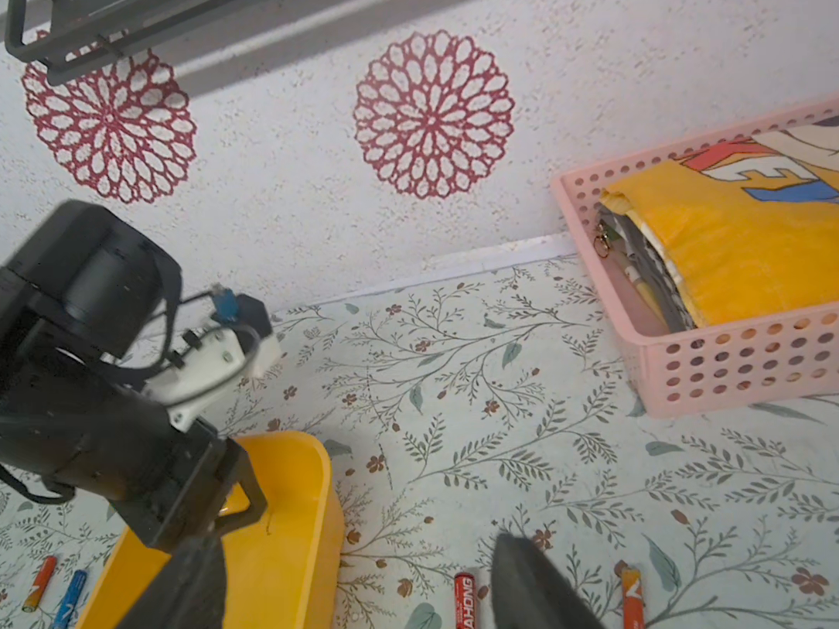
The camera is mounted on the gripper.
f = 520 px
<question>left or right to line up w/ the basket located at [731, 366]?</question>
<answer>right</answer>
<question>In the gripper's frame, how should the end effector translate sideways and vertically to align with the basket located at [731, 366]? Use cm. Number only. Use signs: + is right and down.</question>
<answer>(24.8, 11.8)</answer>
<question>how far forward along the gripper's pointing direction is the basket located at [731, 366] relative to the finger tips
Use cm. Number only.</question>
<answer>22.4</answer>
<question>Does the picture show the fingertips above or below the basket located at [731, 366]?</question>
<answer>below</answer>
